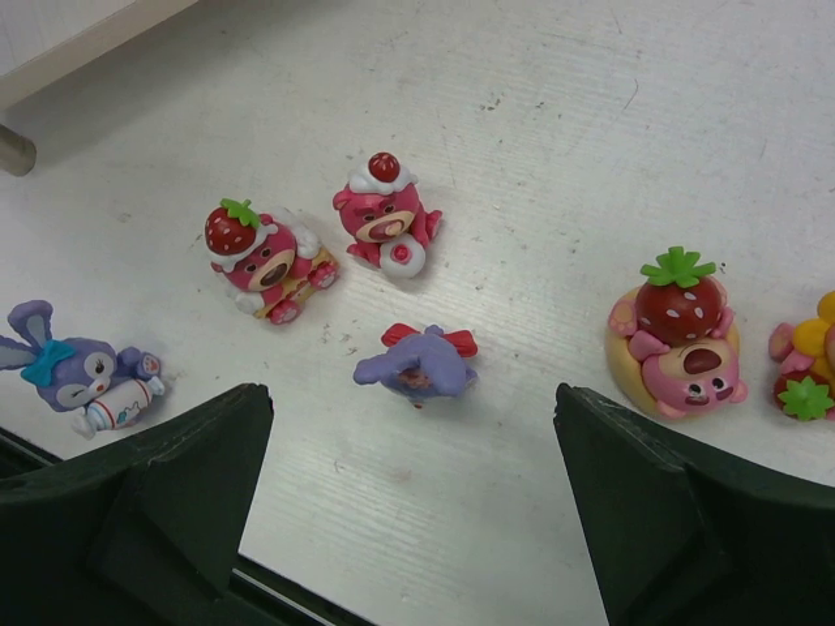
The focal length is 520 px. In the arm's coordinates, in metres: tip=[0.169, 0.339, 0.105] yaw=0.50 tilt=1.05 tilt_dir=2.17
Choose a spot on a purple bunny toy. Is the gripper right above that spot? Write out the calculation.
Purple bunny toy: pixel (424, 365)
Spot straight below the gripper: (421, 380)
Gap right in the picture ~ 0.002 m
Gap up in the picture ~ 0.005 m
Picture right, in the arm's axes = (cos(yaw), sin(yaw)) = (cos(0.50), sin(0.50)) = (0.878, 0.479)
Picture up, in the arm's axes = (-sin(yaw), cos(yaw)) = (-0.479, 0.878)
Move = gap right * picture right + gap up * picture up = 0.002 * (0.878, 0.479) + 0.005 * (-0.479, 0.878) = (-0.001, 0.005) m
Target = tip + move = (0.169, 0.339) + (-0.001, 0.005) = (0.168, 0.344) m
Distance to move = sqrt((-0.001)**2 + 0.005**2) = 0.005 m
Lined up (within 0.02 m)? 0.005 < 0.02, so yes
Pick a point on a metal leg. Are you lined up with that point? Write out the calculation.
Metal leg: pixel (21, 157)
Spot straight below the gripper: (421, 380)
Gap right in the picture ~ -0.262 m
Gap up in the picture ~ 0.141 m
Picture right, in the arm's axes = (cos(yaw), sin(yaw)) = (cos(0.50), sin(0.50)) = (0.878, 0.479)
Picture up, in the arm's axes = (-sin(yaw), cos(yaw)) = (-0.479, 0.878)
Move = gap right * picture right + gap up * picture up = -0.262 * (0.878, 0.479) + 0.141 * (-0.479, 0.878) = (-0.298, -0.002) m
Target = tip + move = (0.169, 0.339) + (-0.298, -0.002) = (-0.129, 0.337) m
Distance to move = sqrt((-0.298)**2 + (-0.002)**2) = 0.298 m
Lined up (within 0.02 m)? 0.298 >= 0.02, so no
